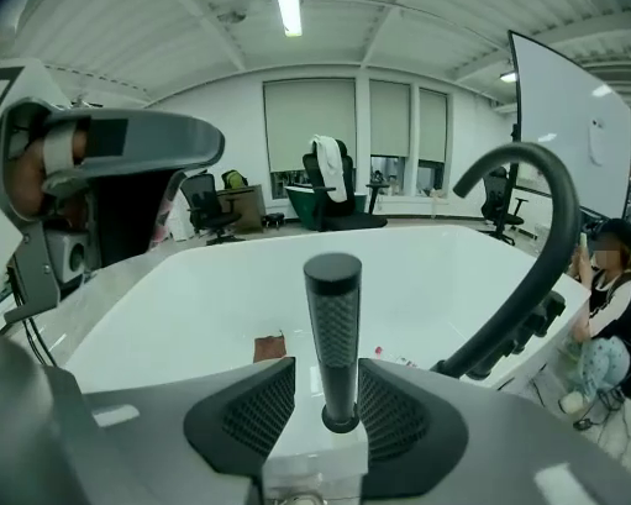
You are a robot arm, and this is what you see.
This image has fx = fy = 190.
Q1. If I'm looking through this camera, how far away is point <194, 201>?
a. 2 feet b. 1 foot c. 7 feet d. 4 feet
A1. c

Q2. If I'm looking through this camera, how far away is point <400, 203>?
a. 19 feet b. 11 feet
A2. b

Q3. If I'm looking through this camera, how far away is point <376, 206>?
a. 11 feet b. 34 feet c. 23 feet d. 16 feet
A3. a

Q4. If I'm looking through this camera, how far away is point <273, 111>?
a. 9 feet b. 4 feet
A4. a

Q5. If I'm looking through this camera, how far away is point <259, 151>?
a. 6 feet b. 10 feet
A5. b

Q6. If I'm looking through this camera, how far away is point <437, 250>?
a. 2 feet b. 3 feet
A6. b

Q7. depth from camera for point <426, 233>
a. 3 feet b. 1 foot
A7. a

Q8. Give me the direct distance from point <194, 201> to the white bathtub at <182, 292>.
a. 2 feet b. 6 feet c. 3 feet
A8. b

